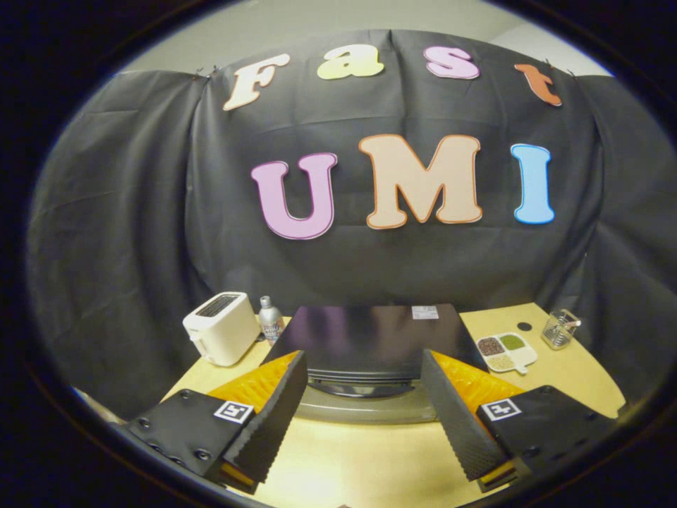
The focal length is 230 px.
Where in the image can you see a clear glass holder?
(560,329)

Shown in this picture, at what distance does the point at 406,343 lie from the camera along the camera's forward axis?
0.319 metres

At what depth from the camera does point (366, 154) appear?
24.08 inches

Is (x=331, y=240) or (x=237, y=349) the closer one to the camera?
(x=237, y=349)

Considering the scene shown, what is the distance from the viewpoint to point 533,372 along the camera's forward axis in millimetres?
324

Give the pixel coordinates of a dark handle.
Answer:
(360, 390)

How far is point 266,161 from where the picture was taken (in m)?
0.697

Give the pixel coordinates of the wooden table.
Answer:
[364,459]

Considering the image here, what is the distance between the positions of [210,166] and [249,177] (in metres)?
0.217

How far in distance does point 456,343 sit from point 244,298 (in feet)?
1.829

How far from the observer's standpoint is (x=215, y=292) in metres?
0.895

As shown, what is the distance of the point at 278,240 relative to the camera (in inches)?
30.23

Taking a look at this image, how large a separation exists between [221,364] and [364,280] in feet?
1.716

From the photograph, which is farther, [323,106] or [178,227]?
[178,227]

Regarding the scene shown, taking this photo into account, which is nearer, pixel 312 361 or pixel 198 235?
pixel 312 361

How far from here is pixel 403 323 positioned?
380 millimetres

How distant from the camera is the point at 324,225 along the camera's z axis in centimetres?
71.2

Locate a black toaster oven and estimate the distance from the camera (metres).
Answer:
[371,335], 0.354 metres

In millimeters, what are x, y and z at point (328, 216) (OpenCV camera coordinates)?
(-33, -132, 700)

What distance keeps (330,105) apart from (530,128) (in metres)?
0.675

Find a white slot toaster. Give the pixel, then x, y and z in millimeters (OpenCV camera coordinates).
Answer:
[221,329], at (-295, 205, 491)

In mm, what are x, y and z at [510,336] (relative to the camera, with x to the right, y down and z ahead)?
(468, 260, 468)

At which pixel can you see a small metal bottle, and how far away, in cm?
(271,321), 54.4 cm
